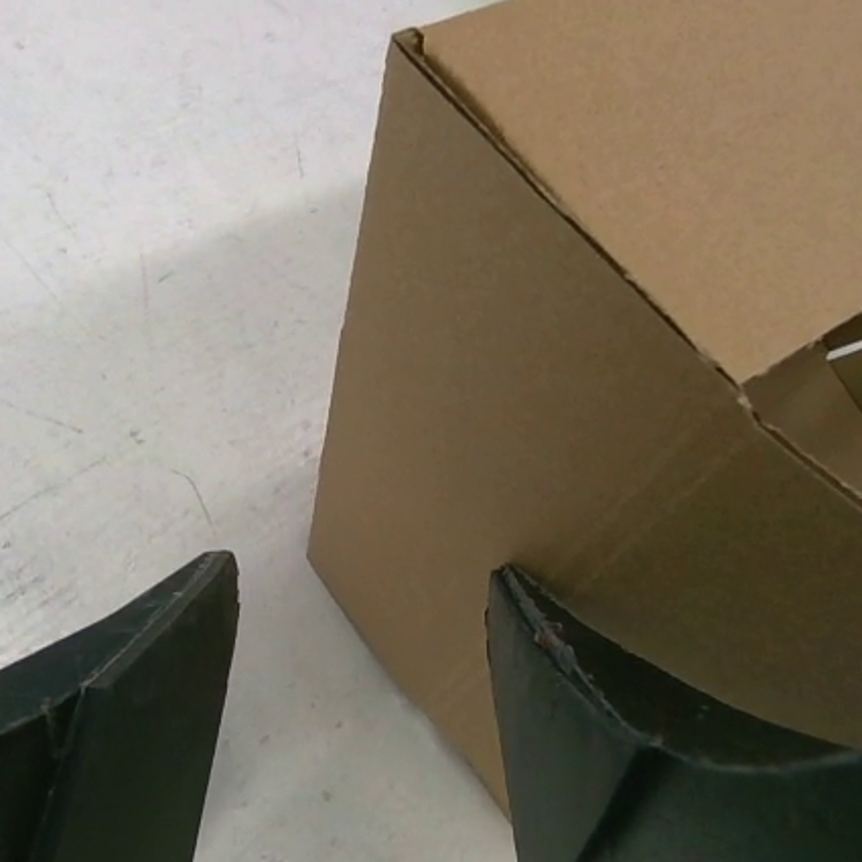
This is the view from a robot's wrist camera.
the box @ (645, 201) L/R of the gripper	right
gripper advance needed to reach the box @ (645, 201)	0.9 cm
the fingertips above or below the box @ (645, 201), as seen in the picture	below
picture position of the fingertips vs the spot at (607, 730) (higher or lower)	higher
